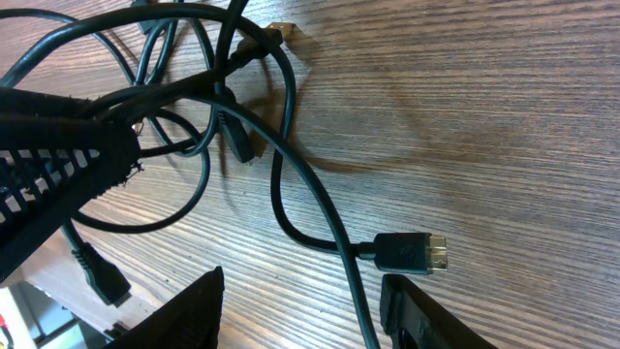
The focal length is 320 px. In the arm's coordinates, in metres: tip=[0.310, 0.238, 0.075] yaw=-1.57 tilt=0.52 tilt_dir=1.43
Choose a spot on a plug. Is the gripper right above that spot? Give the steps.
Plug: at (405, 252)
Going straight down, the gripper lands at: (389, 190)
Gap right in the image ≈ 0.020 m
Gap up in the image ≈ -0.004 m
Image right, in the arm's axes = (cos(yaw), sin(yaw)) = (cos(-1.57), sin(-1.57)) = (0.001, -1.000)
Image up, in the arm's axes = (-sin(yaw), cos(yaw)) = (1.000, 0.001)
Move = gap right * image right + gap up * image up = 0.020 * (0.001, -1.000) + (-0.004) * (1.000, 0.001) = (-0.004, -0.020) m
New position = tip + move = (0.310, 0.238) + (-0.004, -0.020) = (0.306, 0.218) m
Distance to move = sqrt((-0.004)^2 + (-0.020)^2) = 0.02040 m
Lined up (within 0.02 m)? 0.02040 >= 0.02, so no
